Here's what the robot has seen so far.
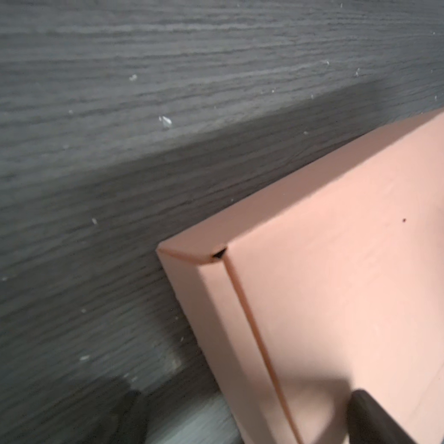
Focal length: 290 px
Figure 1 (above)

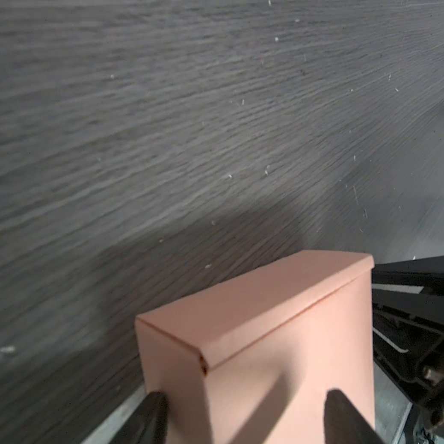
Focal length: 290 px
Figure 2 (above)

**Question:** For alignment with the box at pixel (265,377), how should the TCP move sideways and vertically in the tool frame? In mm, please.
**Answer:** right: 8, up: 14

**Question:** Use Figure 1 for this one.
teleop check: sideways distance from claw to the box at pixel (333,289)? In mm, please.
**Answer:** right: 29

